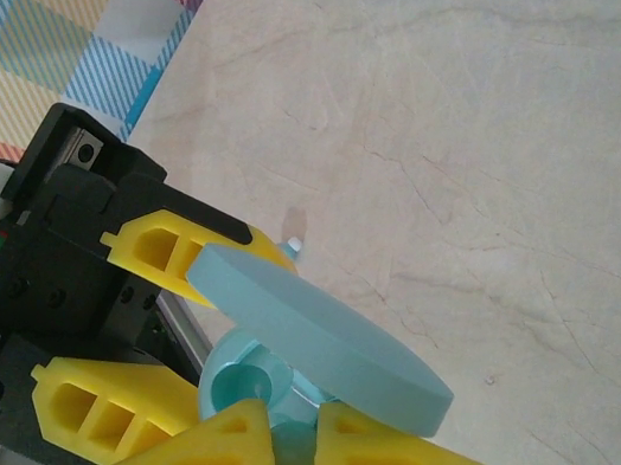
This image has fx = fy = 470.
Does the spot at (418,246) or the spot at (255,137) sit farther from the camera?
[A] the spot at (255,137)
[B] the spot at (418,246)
A

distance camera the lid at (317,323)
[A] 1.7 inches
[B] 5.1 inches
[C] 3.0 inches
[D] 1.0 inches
C

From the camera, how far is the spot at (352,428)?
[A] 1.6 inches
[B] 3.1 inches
B

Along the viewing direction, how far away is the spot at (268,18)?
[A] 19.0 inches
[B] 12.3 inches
A

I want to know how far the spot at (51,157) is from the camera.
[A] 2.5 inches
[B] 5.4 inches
B

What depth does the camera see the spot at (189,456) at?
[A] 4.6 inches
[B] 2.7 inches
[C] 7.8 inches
B

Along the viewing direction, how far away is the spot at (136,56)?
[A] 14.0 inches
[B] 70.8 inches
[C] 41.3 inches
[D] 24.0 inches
D

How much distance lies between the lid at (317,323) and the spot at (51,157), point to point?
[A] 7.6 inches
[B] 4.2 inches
B

